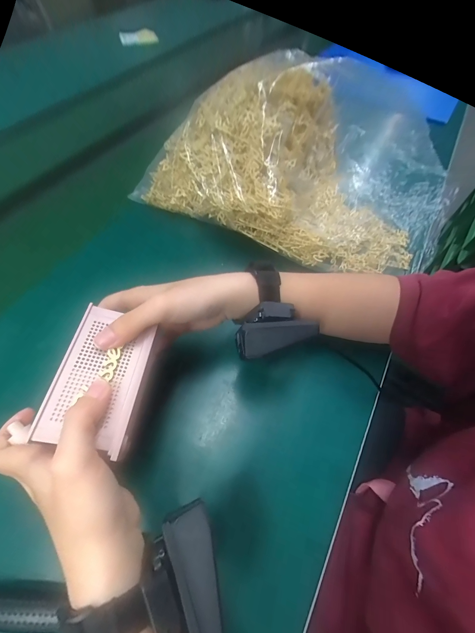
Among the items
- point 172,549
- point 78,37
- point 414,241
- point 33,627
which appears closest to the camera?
point 172,549

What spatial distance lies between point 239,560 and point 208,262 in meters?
0.400

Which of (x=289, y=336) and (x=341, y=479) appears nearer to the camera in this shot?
(x=289, y=336)

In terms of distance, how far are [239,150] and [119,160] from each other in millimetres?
1291

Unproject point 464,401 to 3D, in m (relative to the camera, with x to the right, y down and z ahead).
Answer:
(0.222, 0.084, 0.260)

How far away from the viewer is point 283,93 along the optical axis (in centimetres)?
37.8

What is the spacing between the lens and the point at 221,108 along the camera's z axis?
0.341m

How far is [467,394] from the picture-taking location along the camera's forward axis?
9.99 inches

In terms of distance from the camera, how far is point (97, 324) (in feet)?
0.681

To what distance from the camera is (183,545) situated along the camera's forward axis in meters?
0.155

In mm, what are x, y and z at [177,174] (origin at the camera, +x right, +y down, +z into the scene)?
(-89, -211, 394)

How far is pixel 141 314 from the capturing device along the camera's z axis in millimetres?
198

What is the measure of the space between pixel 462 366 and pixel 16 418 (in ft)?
1.244

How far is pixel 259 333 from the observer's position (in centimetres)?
21.5

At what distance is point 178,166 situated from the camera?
0.391m

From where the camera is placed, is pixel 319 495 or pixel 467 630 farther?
pixel 319 495

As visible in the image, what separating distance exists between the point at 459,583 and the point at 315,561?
0.106 m

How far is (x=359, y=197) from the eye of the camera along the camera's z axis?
0.470 metres

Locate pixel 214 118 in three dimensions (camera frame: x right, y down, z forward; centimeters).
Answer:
(-2.9, -25.0, 33.5)

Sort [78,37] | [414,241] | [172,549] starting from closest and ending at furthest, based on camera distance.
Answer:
[172,549], [414,241], [78,37]

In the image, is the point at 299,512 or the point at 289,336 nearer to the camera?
the point at 289,336

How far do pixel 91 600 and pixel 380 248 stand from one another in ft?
1.501

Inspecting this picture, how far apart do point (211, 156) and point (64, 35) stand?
1142 mm
